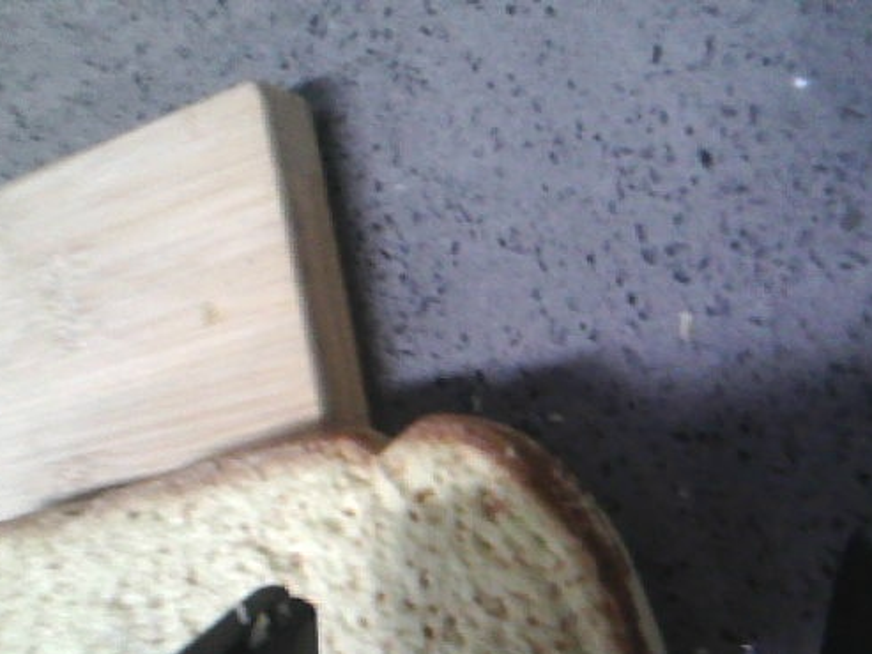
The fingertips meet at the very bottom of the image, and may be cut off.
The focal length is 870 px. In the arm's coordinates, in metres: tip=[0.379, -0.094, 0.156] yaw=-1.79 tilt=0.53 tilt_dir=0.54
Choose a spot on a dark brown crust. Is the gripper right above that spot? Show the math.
Dark brown crust: at (623, 598)
Going straight down, the gripper lands at: (620, 609)
Error right in the image ≈ 0.000 m
Error up in the image ≈ 0.002 m
Image right, in the arm's axes = (cos(yaw), sin(yaw)) = (cos(-1.79), sin(-1.79)) = (-0.217, -0.976)
Image up, in the arm's axes = (-sin(yaw), cos(yaw)) = (0.976, -0.217)
Move = error right * image right + error up * image up = 0.000 * (-0.217, -0.976) + 0.002 * (0.976, -0.217) = (0.002, 0.000) m
Goal = tip + move = (0.379, -0.094) + (0.002, 0.000) = (0.381, -0.094) m
Distance to move = sqrt(0.002^2 + 0.000^2) = 0.002 m
Lined up (within 0.02 m)? 0.002 < 0.02, so yes
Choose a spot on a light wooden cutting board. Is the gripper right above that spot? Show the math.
Light wooden cutting board: at (140, 301)
Going straight down, the gripper lands at: (620, 609)
Error right in the image ≈ -0.109 m
Error up in the image ≈ 0.058 m
Image right, in the arm's axes = (cos(yaw), sin(yaw)) = (cos(-1.79), sin(-1.79)) = (-0.217, -0.976)
Image up, in the arm's axes = (-sin(yaw), cos(yaw)) = (0.976, -0.217)
Move = error right * image right + error up * image up = -0.109 * (-0.217, -0.976) + 0.058 * (0.976, -0.217) = (0.080, 0.094) m
Goal = tip + move = (0.379, -0.094) + (0.080, 0.094) = (0.459, 0.000) m
Distance to move = sqrt(0.080^2 + 0.094^2) = 0.123 m
Lined up (within 0.02 m)? 0.123 >= 0.02, so no
